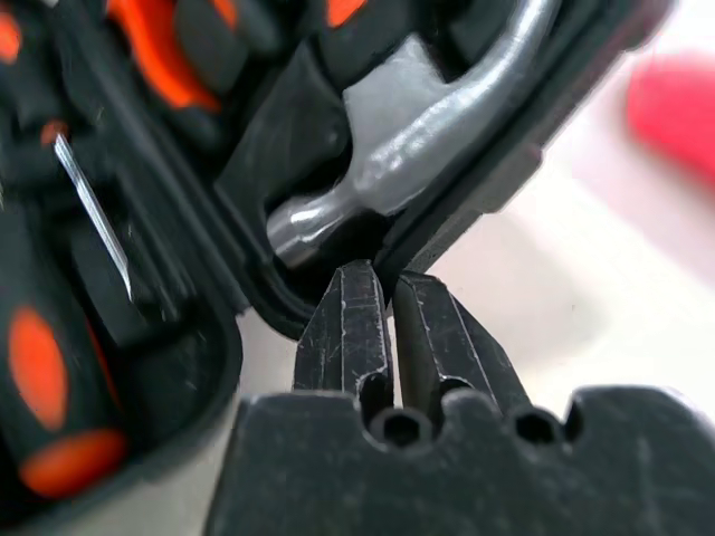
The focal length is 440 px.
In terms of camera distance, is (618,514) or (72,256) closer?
(618,514)

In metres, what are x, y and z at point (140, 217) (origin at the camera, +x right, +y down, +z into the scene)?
(-0.066, -0.015, 0.139)

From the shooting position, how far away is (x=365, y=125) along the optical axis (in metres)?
0.099

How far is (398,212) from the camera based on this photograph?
10.3 cm

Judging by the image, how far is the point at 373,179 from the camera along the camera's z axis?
0.318ft

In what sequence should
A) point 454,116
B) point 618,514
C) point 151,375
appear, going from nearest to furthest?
point 618,514 → point 454,116 → point 151,375

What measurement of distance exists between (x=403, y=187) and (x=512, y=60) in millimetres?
32

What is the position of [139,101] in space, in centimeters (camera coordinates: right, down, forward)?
(-7.5, -5.8, 15.5)

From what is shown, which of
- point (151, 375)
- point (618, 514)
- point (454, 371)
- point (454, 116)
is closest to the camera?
point (618, 514)

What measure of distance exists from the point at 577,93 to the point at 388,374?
0.215 ft

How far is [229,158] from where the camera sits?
0.438 ft

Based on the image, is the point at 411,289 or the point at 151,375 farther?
the point at 151,375

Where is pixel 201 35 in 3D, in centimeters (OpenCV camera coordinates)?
(-4.5, -6.9, 13.2)

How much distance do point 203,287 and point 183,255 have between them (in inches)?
0.48

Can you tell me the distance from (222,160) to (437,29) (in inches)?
2.85

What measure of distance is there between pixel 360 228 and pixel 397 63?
0.038 meters

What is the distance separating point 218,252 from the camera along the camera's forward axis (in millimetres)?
124

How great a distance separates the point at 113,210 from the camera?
0.148m

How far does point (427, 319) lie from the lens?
7.6 cm

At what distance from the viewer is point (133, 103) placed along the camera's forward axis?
0.155 m

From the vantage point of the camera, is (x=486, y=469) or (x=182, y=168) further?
(x=182, y=168)

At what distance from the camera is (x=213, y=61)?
132 mm
